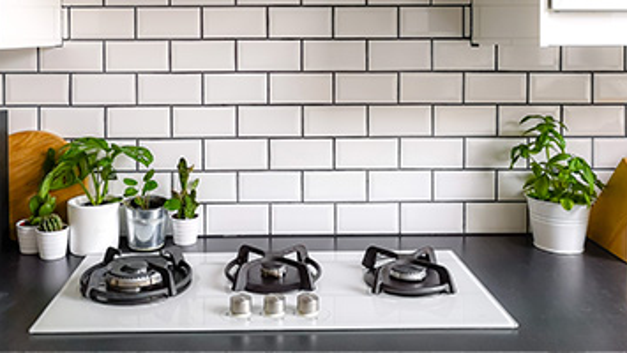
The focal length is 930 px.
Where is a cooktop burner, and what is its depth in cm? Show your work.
Position in the image: (136, 277)
Edge pixels: (80, 285), (191, 270)
Apparent size = √((191 - 80)² + (285 - 270)²) = 112 px
Physical size ≈ 23.7 cm
Distance = focal length × physical size / apparent size = 930 × 23.7 / 112 = 196.8 cm
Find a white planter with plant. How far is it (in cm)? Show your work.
Position in the image: (555, 187)
Edge pixels: (539, 115), (569, 253)
Apparent size = √((569 - 539)² + (253 - 115)²) = 141 px
Physical size ≈ 34.7 cm
Distance = focal length × physical size / apparent size = 930 × 34.7 / 141 = 228.9 cm
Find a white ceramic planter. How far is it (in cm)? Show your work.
Position in the image: (559, 226)
Edge pixels: (527, 203), (583, 239)
Apparent size = √((583 - 527)² + (239 - 203)²) = 67 px
Physical size ≈ 16.3 cm
Distance = focal length × physical size / apparent size = 930 × 16.3 / 67 = 226.3 cm
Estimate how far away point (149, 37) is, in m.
2.40
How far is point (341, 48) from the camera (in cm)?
240.6
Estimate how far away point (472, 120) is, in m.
2.43
